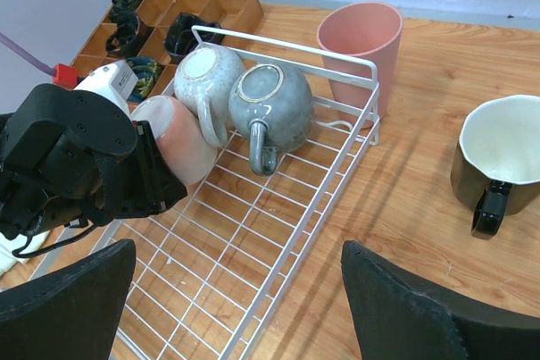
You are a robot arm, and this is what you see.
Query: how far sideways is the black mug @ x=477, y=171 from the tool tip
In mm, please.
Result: right: 193 mm
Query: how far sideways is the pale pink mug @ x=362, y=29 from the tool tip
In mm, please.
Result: right: 135 mm
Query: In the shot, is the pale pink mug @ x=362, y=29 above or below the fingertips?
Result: above
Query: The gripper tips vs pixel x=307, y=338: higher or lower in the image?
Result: higher
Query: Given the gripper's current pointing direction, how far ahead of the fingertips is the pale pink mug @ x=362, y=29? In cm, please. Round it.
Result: approx. 33 cm
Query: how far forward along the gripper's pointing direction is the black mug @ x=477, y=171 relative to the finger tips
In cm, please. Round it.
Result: approx. 12 cm
